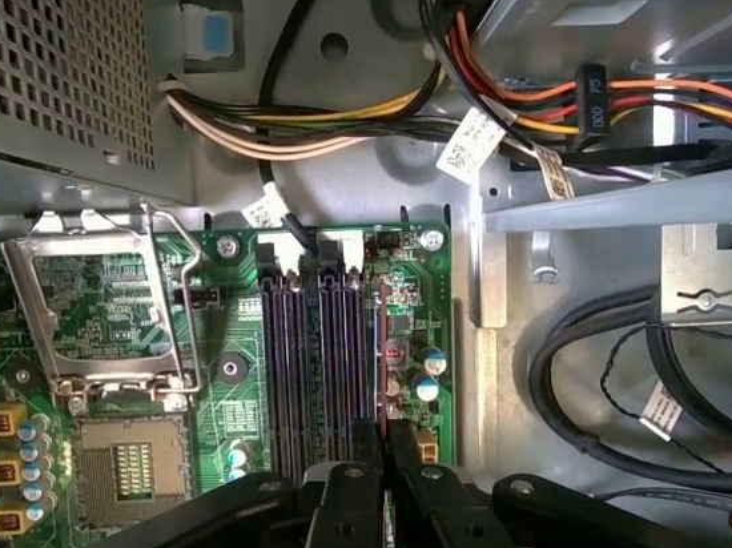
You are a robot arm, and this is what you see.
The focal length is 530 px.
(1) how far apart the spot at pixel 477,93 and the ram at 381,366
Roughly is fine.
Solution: 9 cm
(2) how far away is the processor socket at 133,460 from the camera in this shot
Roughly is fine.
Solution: 19 cm
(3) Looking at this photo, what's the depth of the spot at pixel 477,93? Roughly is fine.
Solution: 14 cm
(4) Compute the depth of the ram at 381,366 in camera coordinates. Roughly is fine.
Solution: 18 cm
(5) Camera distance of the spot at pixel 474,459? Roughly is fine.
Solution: 21 cm
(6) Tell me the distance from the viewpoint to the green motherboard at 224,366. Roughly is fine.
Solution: 19 cm
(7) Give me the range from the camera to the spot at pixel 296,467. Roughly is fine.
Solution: 18 cm
